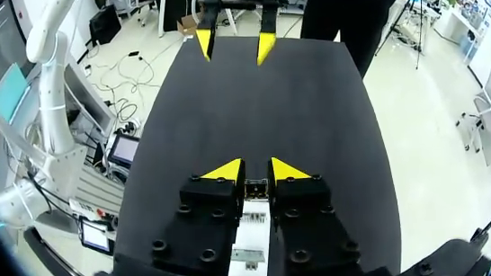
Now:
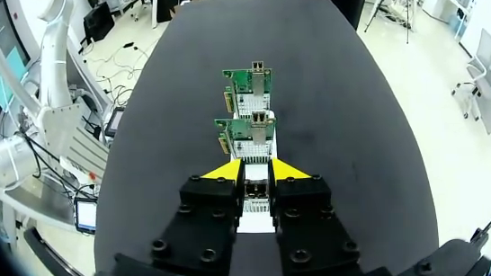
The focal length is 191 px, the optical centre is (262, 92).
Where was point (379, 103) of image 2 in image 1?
[374, 194]
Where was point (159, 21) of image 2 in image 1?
[166, 30]
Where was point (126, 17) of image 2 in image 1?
[133, 21]
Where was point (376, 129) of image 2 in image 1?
[365, 221]
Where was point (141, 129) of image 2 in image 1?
[148, 203]
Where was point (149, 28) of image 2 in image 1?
[156, 37]
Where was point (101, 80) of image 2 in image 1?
[104, 89]
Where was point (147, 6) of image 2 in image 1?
[154, 12]
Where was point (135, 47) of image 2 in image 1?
[140, 57]
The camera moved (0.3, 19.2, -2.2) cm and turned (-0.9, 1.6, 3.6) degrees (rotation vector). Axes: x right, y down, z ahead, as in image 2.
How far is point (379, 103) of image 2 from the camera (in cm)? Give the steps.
In image 1: (374, 194)
Lens distortion: too large to triangulate
Depth by eye ≈ 37.7 cm
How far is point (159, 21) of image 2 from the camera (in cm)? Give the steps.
In image 1: (166, 30)
Lens distortion: too large to triangulate
Depth by eye ≈ 220.8 cm
